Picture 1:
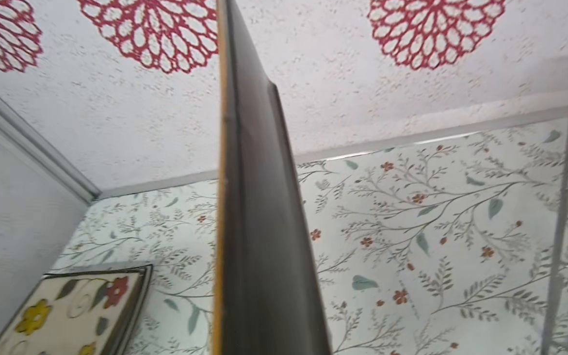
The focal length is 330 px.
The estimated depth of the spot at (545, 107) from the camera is 0.455 metres.
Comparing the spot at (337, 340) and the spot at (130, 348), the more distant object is the spot at (130, 348).
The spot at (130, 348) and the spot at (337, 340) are 0.283 metres apart.
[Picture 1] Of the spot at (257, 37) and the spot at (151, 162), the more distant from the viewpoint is the spot at (151, 162).
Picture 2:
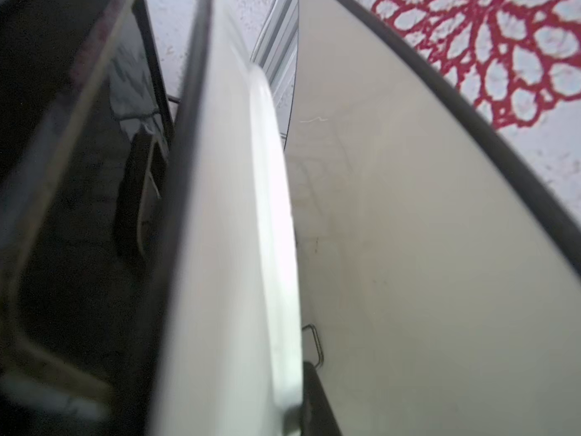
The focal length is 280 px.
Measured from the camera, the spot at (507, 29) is 0.237 metres away.
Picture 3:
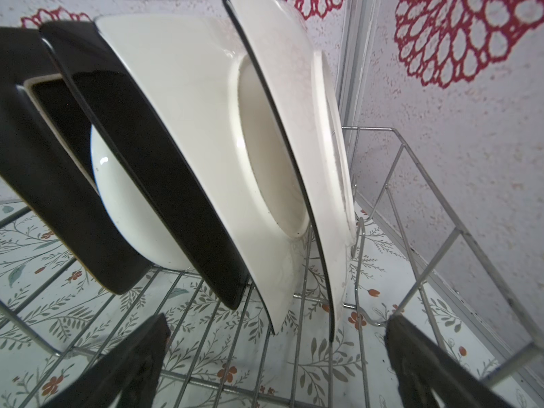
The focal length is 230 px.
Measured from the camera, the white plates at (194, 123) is 0.120 metres away.
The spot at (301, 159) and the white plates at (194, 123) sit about 0.059 metres from each other.
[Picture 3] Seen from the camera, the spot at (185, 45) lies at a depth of 0.128 metres.
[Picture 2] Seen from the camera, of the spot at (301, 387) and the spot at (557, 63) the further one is the spot at (557, 63).
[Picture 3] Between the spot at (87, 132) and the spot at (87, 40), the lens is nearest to the spot at (87, 40).
